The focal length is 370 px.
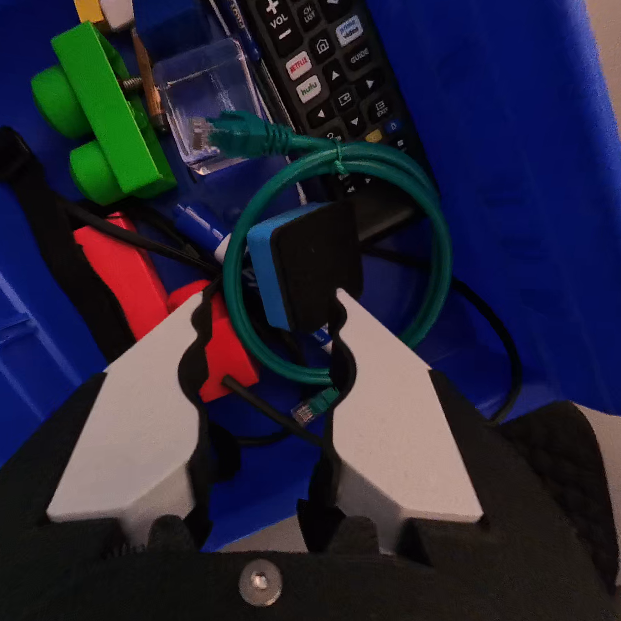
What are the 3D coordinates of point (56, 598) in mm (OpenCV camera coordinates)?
(-34, 38, 44)

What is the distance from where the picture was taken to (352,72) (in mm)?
166

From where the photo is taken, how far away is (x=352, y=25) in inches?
6.28

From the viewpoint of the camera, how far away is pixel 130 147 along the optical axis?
152mm

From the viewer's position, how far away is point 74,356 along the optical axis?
159 mm

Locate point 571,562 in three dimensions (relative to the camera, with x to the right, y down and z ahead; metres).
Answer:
(0.039, 0.038, 0.059)

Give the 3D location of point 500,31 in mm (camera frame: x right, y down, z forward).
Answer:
(53, -79, 115)

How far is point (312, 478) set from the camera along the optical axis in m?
0.186

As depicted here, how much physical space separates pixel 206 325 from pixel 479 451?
8.6cm

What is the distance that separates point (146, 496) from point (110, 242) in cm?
14.8

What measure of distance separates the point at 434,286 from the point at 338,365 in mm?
103

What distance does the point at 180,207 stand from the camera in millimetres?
176

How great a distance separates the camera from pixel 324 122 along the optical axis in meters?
0.171

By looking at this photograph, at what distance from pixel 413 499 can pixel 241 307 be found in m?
0.120

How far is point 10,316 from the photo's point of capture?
0.454 feet

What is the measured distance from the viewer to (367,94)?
6.57 inches

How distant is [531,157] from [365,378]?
0.093 meters
